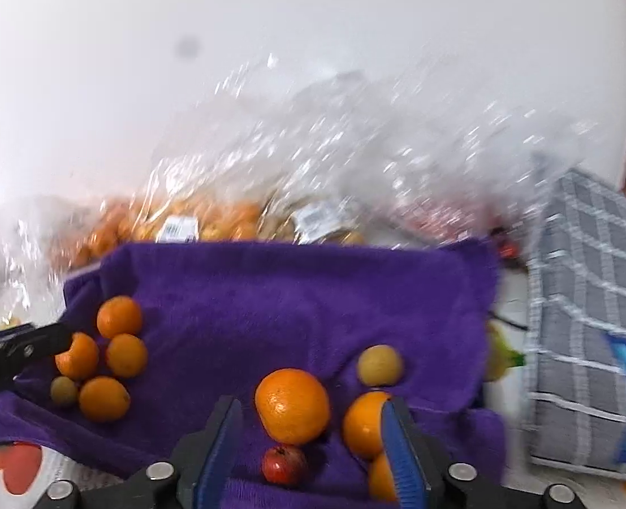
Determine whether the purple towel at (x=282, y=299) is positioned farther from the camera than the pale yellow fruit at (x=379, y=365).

yes

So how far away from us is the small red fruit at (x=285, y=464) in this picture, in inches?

It's roughly 5.9 inches from the lens.

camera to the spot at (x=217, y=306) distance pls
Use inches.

I'd estimate 11.4 inches.

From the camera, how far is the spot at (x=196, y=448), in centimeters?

7.7 centimeters from the camera.

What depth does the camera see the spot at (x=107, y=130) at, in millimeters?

Roughly 423 millimeters.

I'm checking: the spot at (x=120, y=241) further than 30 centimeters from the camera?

yes

